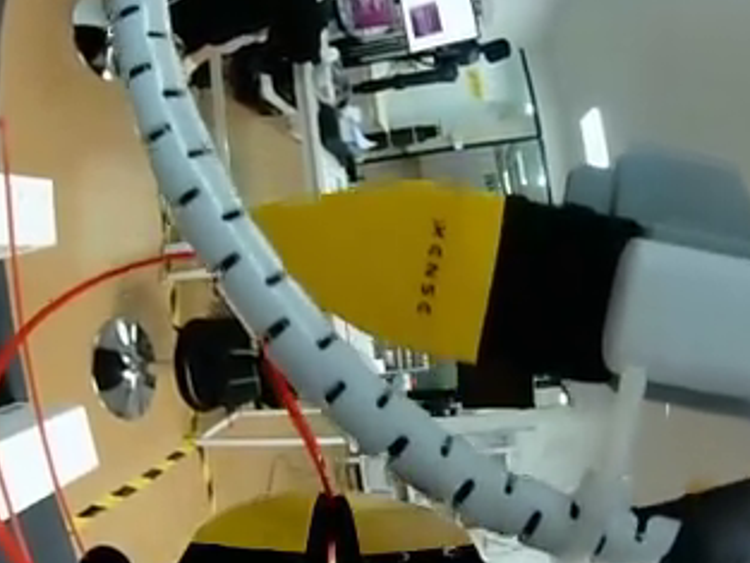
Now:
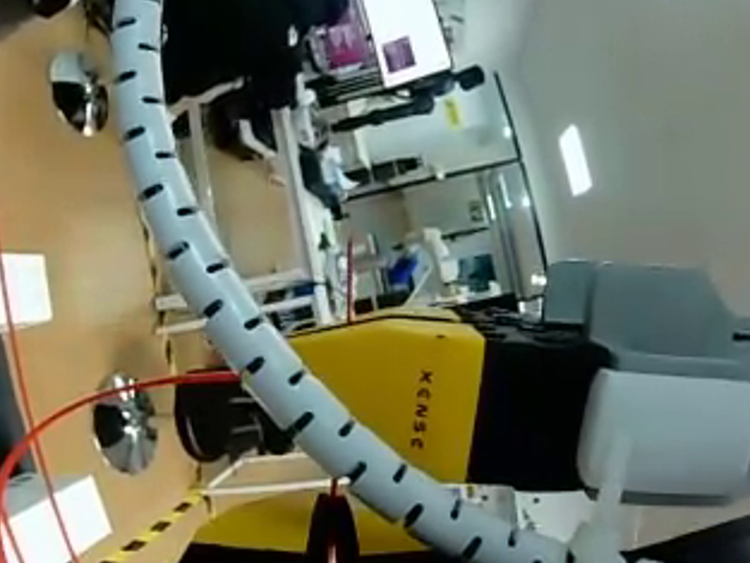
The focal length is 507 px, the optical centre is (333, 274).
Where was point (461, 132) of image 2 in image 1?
[482, 105]
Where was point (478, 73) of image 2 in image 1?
[504, 46]
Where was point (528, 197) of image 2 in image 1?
[544, 176]
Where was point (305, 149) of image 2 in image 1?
[324, 106]
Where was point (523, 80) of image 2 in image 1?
[549, 58]
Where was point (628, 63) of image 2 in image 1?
[656, 51]
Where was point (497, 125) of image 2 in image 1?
[519, 101]
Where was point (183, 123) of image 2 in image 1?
[204, 72]
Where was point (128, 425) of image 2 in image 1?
[127, 370]
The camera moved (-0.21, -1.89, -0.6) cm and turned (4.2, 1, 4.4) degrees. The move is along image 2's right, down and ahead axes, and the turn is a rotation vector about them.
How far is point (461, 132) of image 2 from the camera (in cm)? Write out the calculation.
Same point in image 1: (482, 105)
Lens distortion: too large to triangulate
Estimated depth ≈ 538.7 cm
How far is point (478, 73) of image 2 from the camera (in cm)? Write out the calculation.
Same point in image 1: (504, 46)
Lens distortion: too large to triangulate
Estimated depth ≈ 323.6 cm
